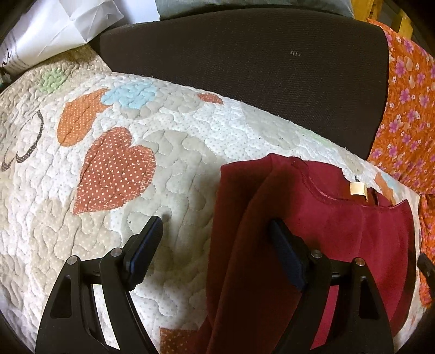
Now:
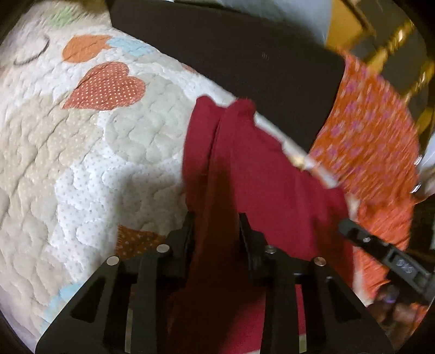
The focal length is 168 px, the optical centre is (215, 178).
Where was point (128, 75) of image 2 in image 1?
[131, 144]
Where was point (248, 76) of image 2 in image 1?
[282, 85]
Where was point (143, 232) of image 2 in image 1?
[183, 330]
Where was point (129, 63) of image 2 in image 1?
[130, 124]
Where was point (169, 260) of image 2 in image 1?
on the gripper
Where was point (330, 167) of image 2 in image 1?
[391, 167]
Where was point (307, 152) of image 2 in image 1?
[366, 158]
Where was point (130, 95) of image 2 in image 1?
[139, 178]
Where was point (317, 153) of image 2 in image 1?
[376, 155]
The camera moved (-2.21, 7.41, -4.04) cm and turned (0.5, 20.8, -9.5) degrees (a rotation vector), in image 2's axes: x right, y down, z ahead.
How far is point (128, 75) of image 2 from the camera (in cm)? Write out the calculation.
Match in image 1: (131, 144)
Lens distortion: too large to triangulate
Depth ≈ 15.5 cm
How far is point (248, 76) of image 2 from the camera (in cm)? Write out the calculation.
Match in image 1: (282, 85)
Lens distortion: too large to triangulate
Depth ≈ 29.1 cm
